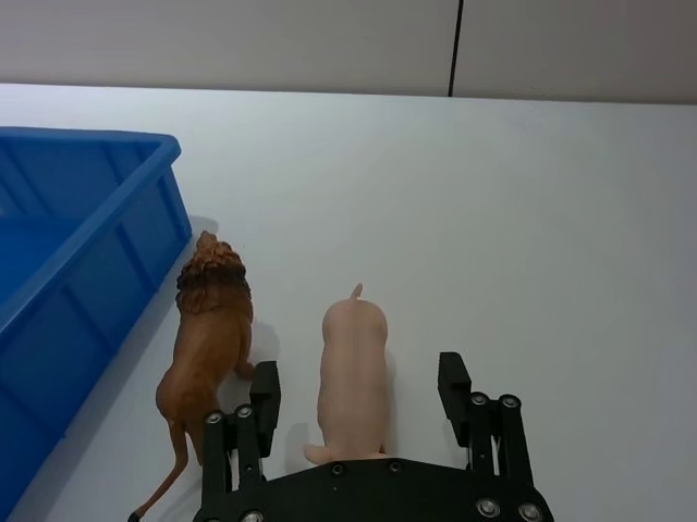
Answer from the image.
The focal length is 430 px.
Can you tell how far the small brown maned plastic lion at pixel (210, 338) is from the camera?

7.2 inches

Estimate depth: point (671, 211).

12.1 inches

How much distance lies between point (64, 150) and the small brown maned plastic lion at pixel (210, 338), point to point?

7.6 inches

